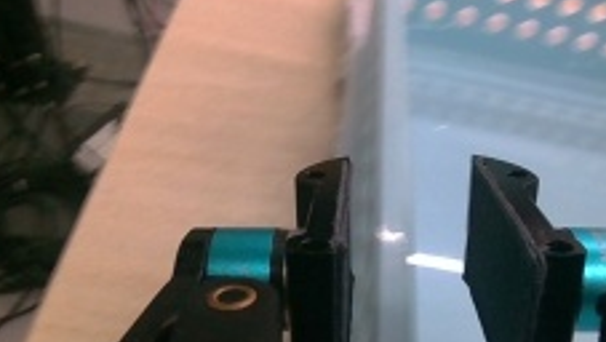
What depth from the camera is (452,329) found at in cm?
18.4

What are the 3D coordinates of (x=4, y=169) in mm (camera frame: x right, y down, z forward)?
(-461, 0, 949)

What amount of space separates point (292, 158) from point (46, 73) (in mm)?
960

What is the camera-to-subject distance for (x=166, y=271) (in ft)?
0.679

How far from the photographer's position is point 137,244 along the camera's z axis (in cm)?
21.3

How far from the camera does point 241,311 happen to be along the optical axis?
0.070m

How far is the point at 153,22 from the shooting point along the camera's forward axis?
1498mm

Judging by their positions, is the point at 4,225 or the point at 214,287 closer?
the point at 214,287

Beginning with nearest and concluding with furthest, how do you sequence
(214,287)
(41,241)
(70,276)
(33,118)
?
1. (214,287)
2. (70,276)
3. (41,241)
4. (33,118)

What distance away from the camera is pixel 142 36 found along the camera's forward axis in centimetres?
144.8

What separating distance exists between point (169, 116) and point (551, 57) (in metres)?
0.188

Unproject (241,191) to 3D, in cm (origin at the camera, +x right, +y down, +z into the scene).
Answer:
(-2.4, 0.8, 23.7)

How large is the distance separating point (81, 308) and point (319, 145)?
0.390 ft

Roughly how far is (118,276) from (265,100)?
112mm

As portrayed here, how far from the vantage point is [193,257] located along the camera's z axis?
3.28 inches

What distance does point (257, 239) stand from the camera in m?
0.085

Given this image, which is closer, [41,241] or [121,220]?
[121,220]

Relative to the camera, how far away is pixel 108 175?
9.24 inches

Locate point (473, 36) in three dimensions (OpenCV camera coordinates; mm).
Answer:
(85, -67, 284)

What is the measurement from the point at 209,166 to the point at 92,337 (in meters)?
0.084

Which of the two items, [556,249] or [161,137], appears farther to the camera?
[161,137]

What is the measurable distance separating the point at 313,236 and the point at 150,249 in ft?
0.474

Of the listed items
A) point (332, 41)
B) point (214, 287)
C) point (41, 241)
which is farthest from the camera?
point (41, 241)
